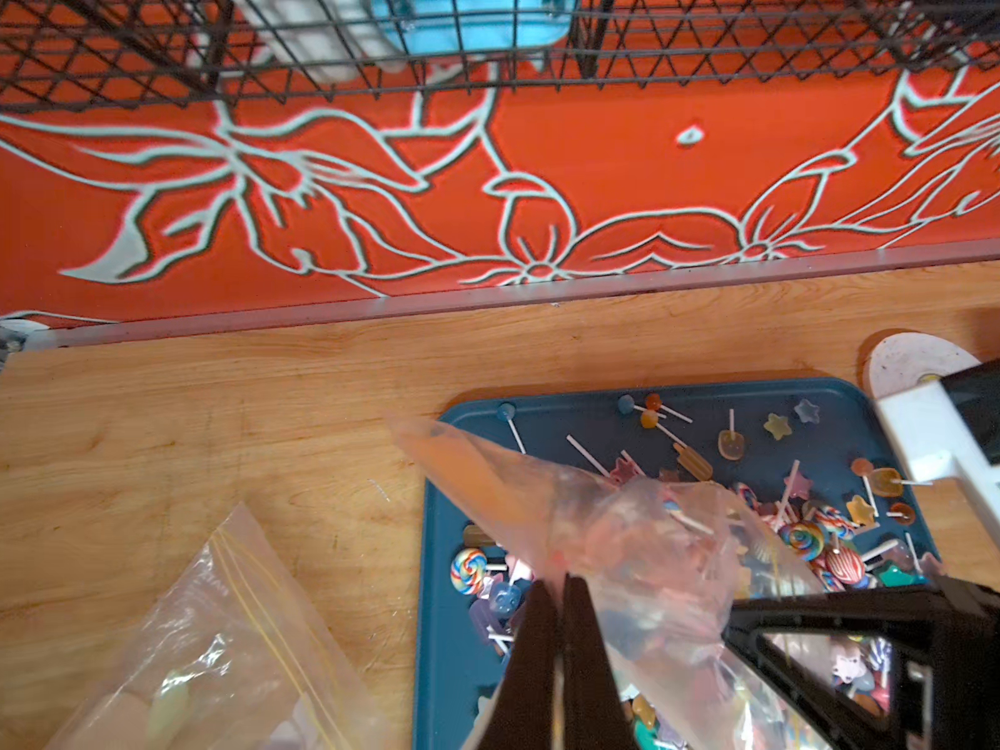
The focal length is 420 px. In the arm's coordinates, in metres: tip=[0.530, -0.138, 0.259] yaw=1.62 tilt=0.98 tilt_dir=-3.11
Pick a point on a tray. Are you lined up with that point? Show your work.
Tray: pixel (459, 670)
Where the gripper would land, going straight down: (540, 608)
Offset right in the picture ≈ -0.054 m
Offset up in the picture ≈ -0.033 m
Picture right, in the arm's axes = (cos(yaw), sin(yaw)) = (cos(1.62), sin(1.62)) = (-0.049, 0.999)
Picture up, in the arm's axes = (-sin(yaw), cos(yaw)) = (-0.999, -0.049)
Move = offset right · picture right + offset up · picture up = -0.054 · (-0.049, 0.999) + (-0.033) · (-0.999, -0.049) = (0.036, -0.052) m
Goal = tip + move = (0.530, -0.138) + (0.036, -0.052) = (0.566, -0.190) m
Distance to move = √(0.036² + (-0.052)²) = 0.063 m
Lined up (within 0.02 m)? 0.063 ≥ 0.02, so no
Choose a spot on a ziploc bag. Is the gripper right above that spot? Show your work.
Ziploc bag: pixel (234, 673)
Where the gripper would land, going straight down: (540, 608)
Offset right in the picture ≈ -0.200 m
Offset up in the picture ≈ -0.035 m
Picture right, in the arm's axes = (cos(yaw), sin(yaw)) = (cos(1.62), sin(1.62)) = (-0.049, 0.999)
Picture up, in the arm's axes = (-sin(yaw), cos(yaw)) = (-0.999, -0.049)
Move = offset right · picture right + offset up · picture up = -0.200 · (-0.049, 0.999) + (-0.035) · (-0.999, -0.049) = (0.045, -0.198) m
Goal = tip + move = (0.530, -0.138) + (0.045, -0.198) = (0.575, -0.336) m
Distance to move = √(0.045² + (-0.198)²) = 0.203 m
Lined up (within 0.02 m)? 0.203 ≥ 0.02, so no
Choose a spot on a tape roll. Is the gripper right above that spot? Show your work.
Tape roll: pixel (909, 360)
Where the gripper would land, going straight down: (540, 608)
Offset right in the picture ≈ 0.337 m
Offset up in the picture ≈ 0.187 m
Picture right, in the arm's axes = (cos(yaw), sin(yaw)) = (cos(1.62), sin(1.62)) = (-0.049, 0.999)
Picture up, in the arm's axes = (-sin(yaw), cos(yaw)) = (-0.999, -0.049)
Move = offset right · picture right + offset up · picture up = 0.337 · (-0.049, 0.999) + 0.187 · (-0.999, -0.049) = (-0.203, 0.328) m
Goal = tip + move = (0.530, -0.138) + (-0.203, 0.328) = (0.327, 0.190) m
Distance to move = √((-0.203)² + 0.328²) = 0.386 m
Lined up (within 0.02 m)? 0.386 ≥ 0.02, so no
